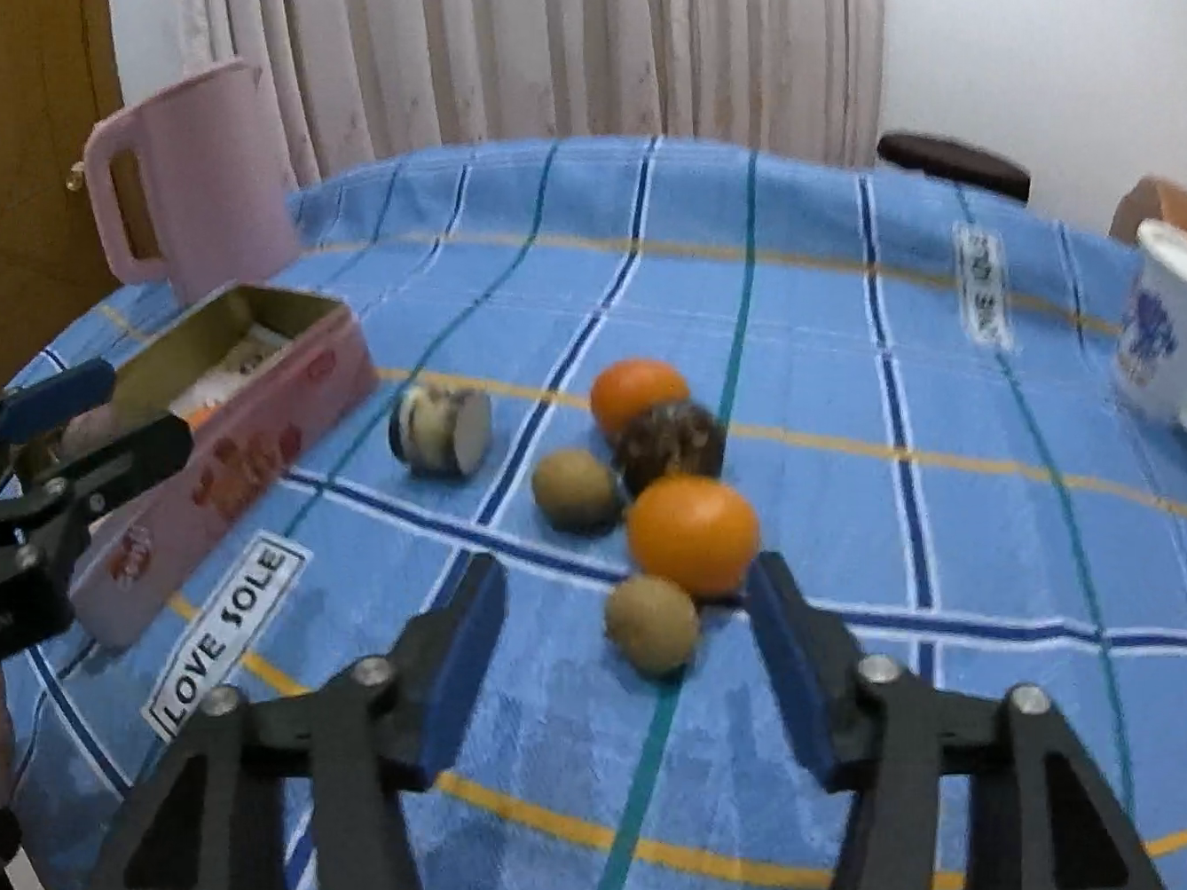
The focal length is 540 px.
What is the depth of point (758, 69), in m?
1.503
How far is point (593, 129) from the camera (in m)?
1.280
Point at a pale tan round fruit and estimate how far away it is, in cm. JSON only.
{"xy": [649, 616], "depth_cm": 13.8}
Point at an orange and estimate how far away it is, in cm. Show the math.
Position in the image: (630, 387)
Opposite edges: (593, 413), (673, 368)
Size in pixels = √((673 - 593)² + (413 - 368)²) = 92 px
Actual size ≈ 3.5 cm
Depth = focal length × actual size / size in pixels = 540 × 3.5 / 92 = 20.5 cm
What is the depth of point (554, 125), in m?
1.188
